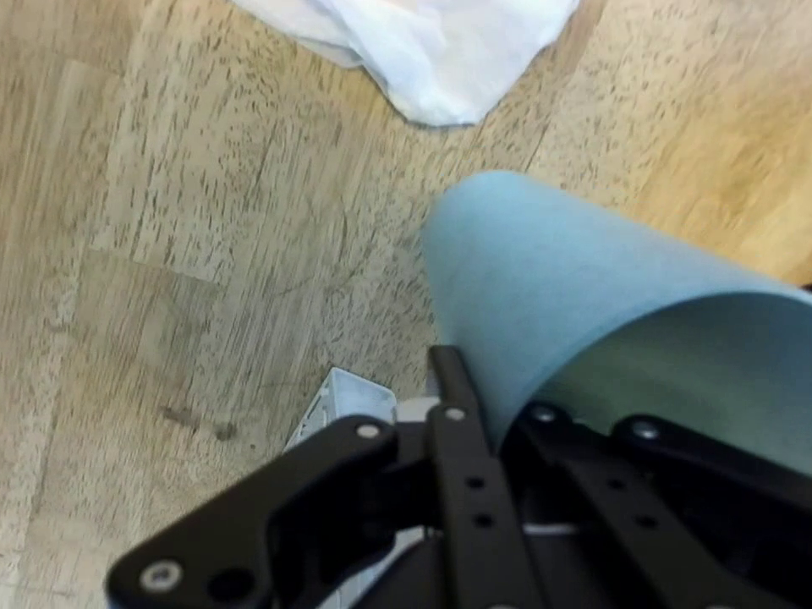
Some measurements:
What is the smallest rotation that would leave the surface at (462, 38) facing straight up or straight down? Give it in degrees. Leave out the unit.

5

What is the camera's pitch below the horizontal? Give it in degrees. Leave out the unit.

63

